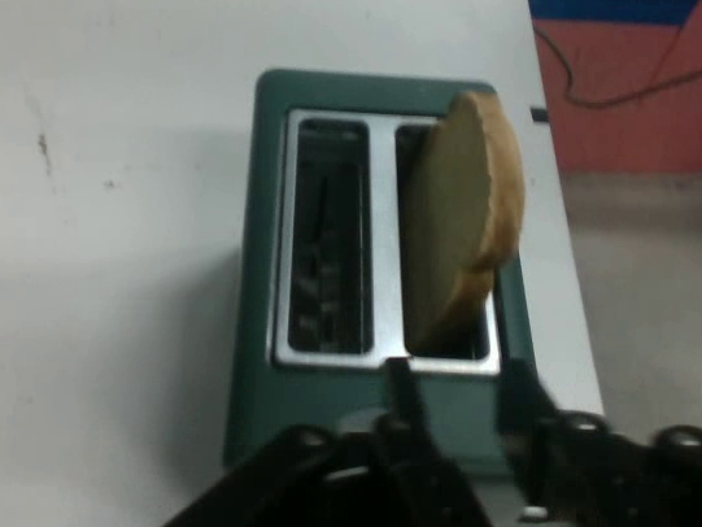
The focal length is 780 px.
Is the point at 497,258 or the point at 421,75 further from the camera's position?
the point at 421,75

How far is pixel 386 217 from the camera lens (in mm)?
357

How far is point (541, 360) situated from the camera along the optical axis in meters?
0.506

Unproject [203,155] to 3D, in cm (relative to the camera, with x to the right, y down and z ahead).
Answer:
(-10.8, -7.9, 56.8)

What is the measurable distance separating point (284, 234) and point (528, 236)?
0.868ft

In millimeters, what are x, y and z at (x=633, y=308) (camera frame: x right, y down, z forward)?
(424, 67, 1202)

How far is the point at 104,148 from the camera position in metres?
0.561

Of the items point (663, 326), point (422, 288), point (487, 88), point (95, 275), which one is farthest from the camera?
point (663, 326)

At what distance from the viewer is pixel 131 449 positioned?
44.3cm

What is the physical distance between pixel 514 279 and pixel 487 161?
59mm

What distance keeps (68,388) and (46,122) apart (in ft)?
0.706

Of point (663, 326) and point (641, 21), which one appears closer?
point (641, 21)

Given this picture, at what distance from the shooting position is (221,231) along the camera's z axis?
0.532 meters

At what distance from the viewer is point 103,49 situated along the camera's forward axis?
61.5cm

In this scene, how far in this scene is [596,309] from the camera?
119.3 centimetres

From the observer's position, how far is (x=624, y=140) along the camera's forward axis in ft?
4.179

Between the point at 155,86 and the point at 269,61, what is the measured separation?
0.093 meters

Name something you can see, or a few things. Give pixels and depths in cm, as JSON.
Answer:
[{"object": "bread", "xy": [465, 221], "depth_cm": 32.6}, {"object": "toaster", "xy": [252, 270], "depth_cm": 33.4}]
